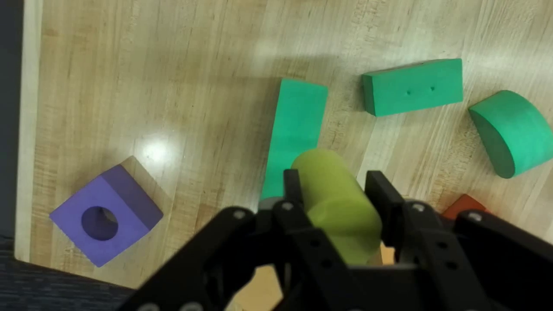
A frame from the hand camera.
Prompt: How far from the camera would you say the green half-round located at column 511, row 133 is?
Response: 27.6 cm

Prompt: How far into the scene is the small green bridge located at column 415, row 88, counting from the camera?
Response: 27.4 cm

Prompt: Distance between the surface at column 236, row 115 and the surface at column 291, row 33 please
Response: 9.6 cm

